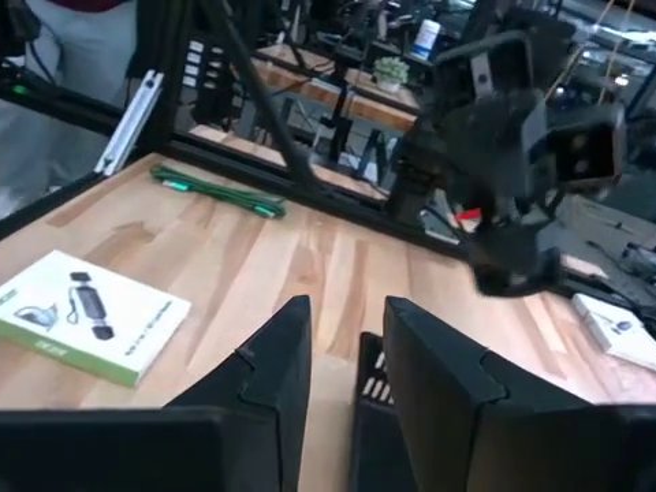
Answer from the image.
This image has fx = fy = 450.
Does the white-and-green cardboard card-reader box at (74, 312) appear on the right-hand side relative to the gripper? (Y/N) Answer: N.
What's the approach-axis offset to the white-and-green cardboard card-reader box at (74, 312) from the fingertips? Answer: 0.169 meters.
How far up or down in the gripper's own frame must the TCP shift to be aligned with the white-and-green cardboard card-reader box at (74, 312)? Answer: 0.095 meters down.
